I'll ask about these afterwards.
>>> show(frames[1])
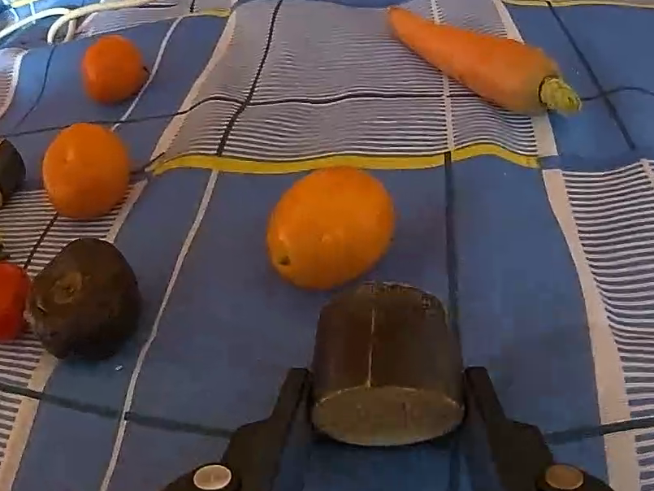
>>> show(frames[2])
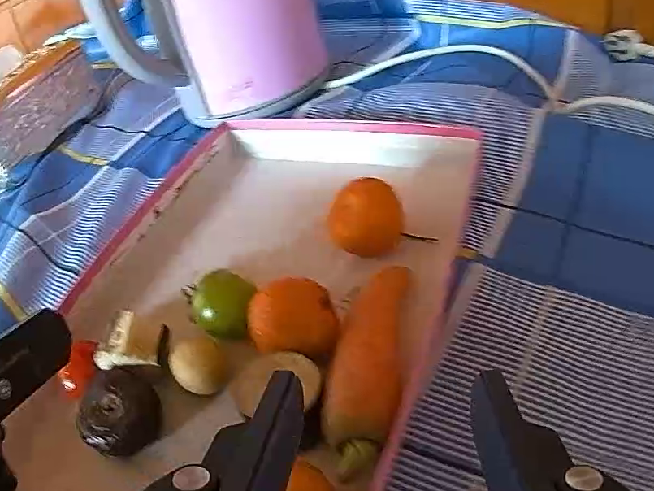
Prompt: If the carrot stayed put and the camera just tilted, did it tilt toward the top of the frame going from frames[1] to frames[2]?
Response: yes

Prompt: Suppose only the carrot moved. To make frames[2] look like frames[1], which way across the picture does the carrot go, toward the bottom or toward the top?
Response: toward the top

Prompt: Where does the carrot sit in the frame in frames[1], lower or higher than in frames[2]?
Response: higher

